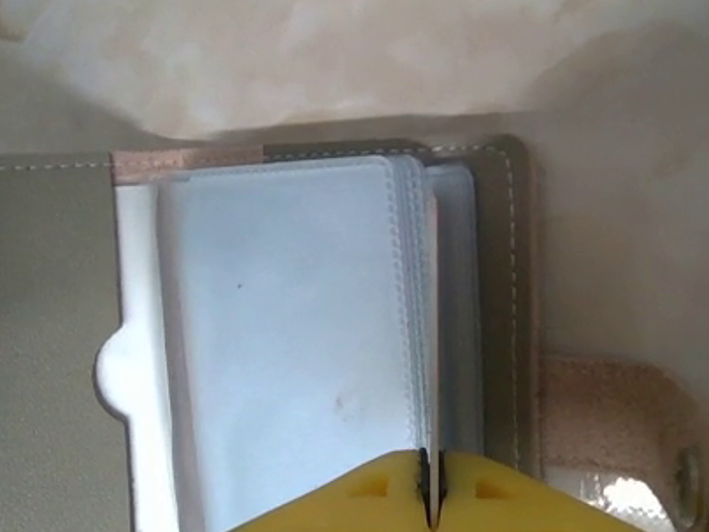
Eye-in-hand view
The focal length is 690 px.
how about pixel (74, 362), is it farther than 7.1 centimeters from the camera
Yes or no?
yes
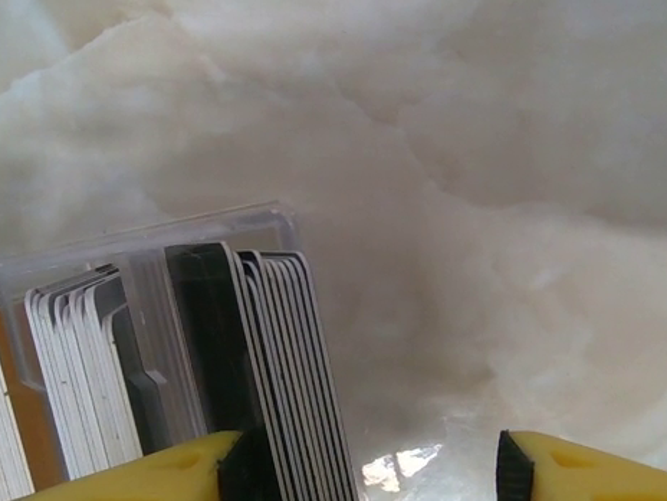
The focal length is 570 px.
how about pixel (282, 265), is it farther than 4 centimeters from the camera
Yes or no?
yes
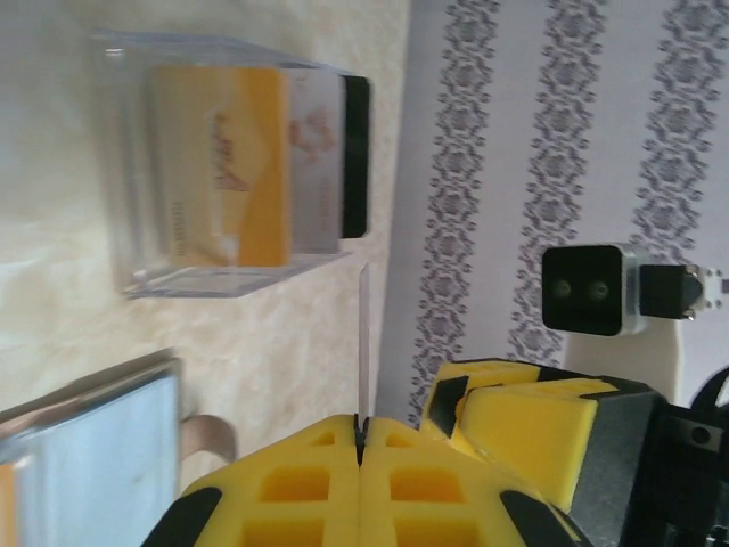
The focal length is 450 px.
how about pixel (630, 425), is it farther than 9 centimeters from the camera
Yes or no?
yes
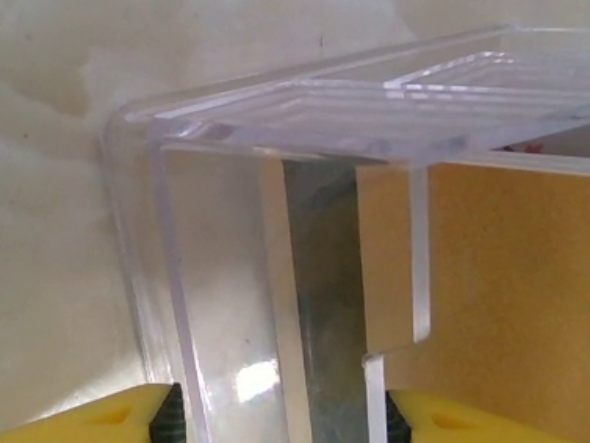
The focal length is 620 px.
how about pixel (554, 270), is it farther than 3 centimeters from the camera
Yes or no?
yes
